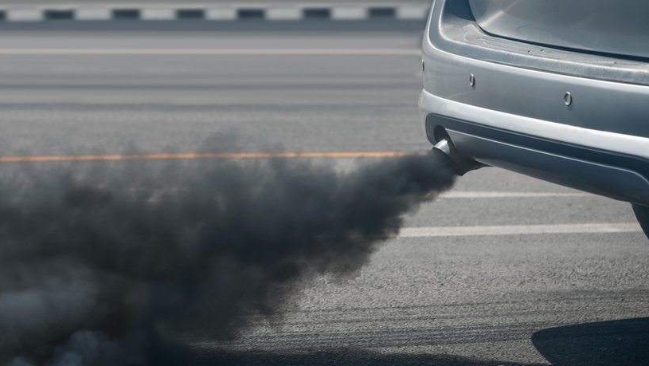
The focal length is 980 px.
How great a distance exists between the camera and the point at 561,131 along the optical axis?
3.28 metres

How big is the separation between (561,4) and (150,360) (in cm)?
196

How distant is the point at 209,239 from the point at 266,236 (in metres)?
0.22

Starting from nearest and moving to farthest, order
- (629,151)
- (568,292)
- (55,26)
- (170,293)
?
(629,151) < (170,293) < (568,292) < (55,26)

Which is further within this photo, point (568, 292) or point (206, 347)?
point (568, 292)

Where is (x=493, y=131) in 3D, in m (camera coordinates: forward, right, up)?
(3.55, 0.61, 0.18)

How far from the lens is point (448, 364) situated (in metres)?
3.63

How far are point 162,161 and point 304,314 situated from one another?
153cm

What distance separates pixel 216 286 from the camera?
12.0 feet

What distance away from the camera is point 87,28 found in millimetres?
15729

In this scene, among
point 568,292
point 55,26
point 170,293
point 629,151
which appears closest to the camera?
point 629,151

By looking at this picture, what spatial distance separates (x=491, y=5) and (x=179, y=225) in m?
1.48

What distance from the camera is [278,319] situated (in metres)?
4.01

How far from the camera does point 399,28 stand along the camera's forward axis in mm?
15767

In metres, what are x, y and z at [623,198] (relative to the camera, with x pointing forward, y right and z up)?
(3.18, 0.97, -0.05)

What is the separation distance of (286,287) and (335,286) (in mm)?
639

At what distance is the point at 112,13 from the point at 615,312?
14415mm

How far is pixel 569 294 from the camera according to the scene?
4424 millimetres

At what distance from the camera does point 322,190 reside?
3.94 meters

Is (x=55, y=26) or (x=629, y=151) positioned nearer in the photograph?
(x=629, y=151)

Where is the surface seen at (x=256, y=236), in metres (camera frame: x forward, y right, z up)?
(3.78, -0.26, -0.21)

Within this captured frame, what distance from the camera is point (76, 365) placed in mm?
3292

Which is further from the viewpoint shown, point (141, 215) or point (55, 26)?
point (55, 26)
